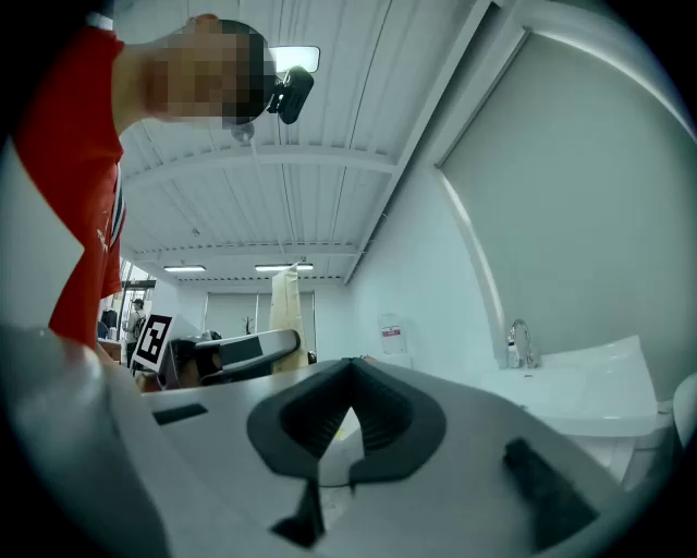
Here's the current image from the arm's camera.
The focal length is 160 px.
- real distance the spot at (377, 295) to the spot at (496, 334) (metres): 1.93
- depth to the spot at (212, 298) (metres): 4.08
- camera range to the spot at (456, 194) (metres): 1.20
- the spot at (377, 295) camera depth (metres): 2.67
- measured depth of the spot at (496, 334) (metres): 0.80
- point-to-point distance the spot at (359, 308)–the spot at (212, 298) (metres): 4.36
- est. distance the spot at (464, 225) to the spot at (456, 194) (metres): 0.34
